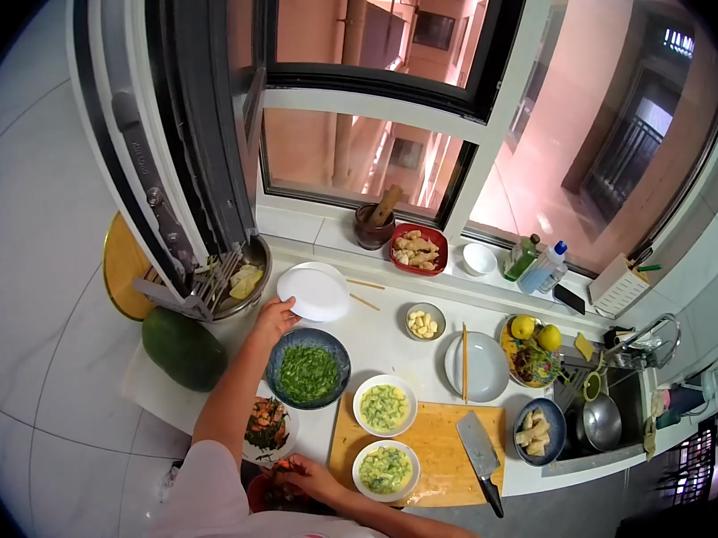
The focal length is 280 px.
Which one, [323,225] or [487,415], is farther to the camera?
[323,225]

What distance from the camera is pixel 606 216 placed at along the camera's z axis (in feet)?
3.956

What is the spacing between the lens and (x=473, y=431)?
1.867ft

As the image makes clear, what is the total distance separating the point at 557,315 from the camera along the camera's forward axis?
0.761 m

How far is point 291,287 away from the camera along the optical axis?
0.662 meters

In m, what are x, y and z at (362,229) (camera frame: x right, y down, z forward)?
(0.011, -0.111, 0.769)

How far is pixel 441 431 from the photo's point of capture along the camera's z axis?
563mm

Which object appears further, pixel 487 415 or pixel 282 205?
pixel 282 205

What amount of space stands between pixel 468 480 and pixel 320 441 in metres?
0.380

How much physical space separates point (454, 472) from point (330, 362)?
16.49 inches

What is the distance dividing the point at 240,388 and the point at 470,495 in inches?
23.30

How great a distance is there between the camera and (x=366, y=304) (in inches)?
31.33

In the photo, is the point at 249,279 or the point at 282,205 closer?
the point at 249,279

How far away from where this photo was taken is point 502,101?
1.533 ft

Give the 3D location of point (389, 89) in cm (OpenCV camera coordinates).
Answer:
(6.7, -41.7, 53.8)

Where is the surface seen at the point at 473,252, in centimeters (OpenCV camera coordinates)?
(34.0, -5.3, 77.5)

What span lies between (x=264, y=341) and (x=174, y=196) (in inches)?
16.78

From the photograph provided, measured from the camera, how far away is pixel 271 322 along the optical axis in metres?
0.553

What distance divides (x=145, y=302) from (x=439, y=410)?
78.3 cm

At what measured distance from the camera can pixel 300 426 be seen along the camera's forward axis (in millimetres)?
536

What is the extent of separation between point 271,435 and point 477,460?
0.508 meters
